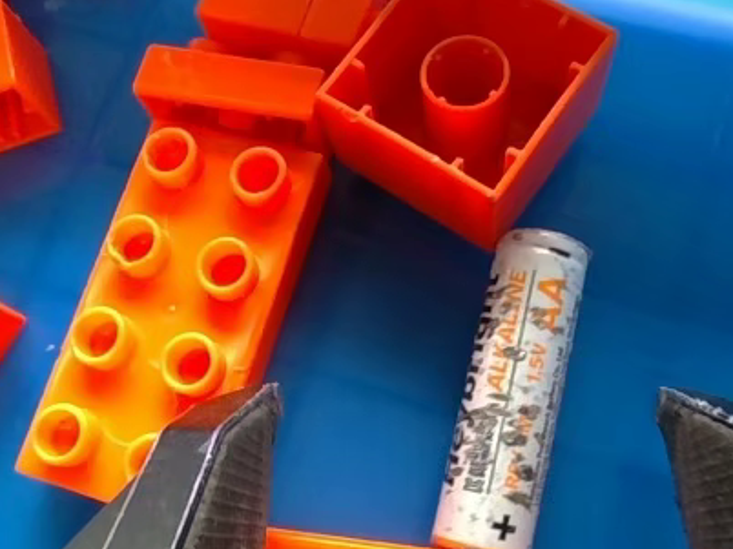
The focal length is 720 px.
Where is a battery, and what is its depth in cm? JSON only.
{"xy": [502, 438], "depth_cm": 10.3}
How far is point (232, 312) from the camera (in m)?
0.11
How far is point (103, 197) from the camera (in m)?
0.13
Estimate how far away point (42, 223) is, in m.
0.13
